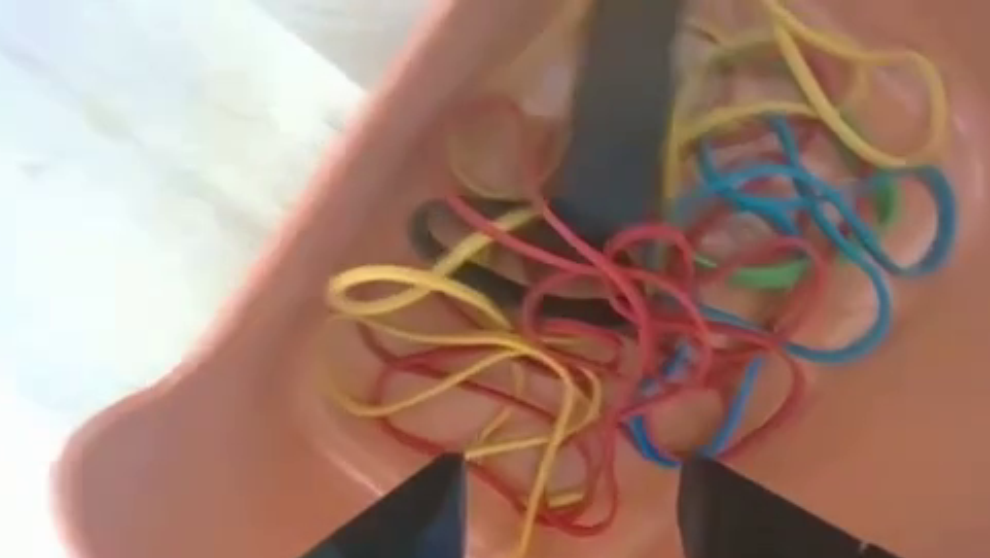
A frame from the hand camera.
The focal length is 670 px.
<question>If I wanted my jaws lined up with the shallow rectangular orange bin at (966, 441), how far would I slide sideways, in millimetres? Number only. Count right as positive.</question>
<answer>85</answer>
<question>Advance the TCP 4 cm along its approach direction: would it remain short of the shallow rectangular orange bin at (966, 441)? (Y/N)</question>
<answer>N</answer>
